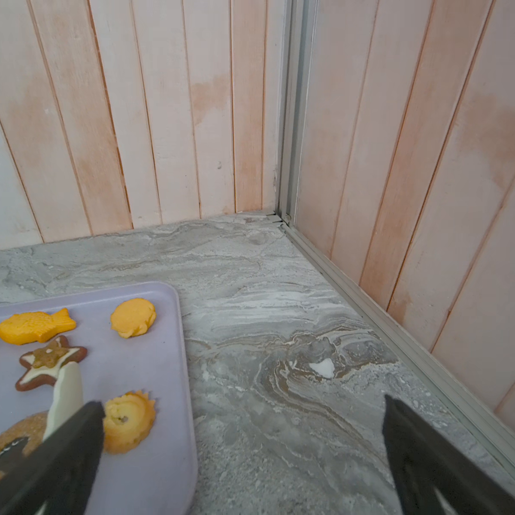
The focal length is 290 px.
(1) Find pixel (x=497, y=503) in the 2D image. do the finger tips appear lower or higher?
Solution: The finger tips are higher in the 2D image.
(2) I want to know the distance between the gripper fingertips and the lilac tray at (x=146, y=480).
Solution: Close to 0.140m.
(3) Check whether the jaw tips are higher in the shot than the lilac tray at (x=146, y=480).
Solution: Yes.
